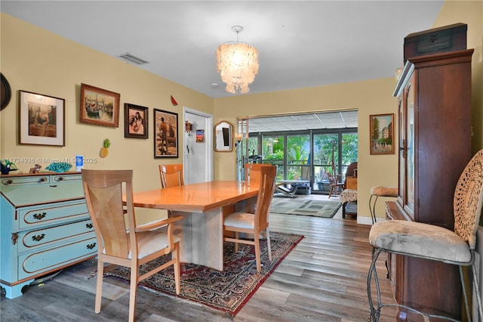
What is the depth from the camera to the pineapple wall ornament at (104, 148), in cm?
324.8
